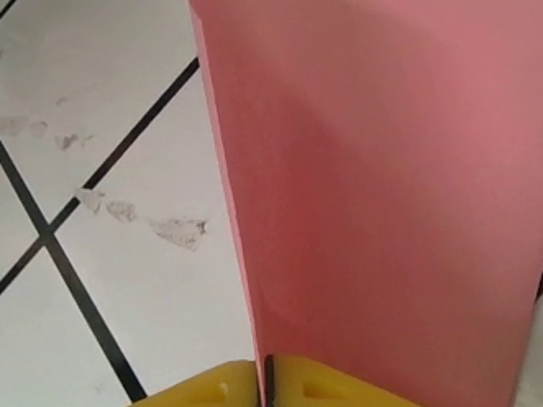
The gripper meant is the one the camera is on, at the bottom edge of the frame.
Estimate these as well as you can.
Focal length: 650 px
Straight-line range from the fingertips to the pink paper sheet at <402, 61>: 73 mm.
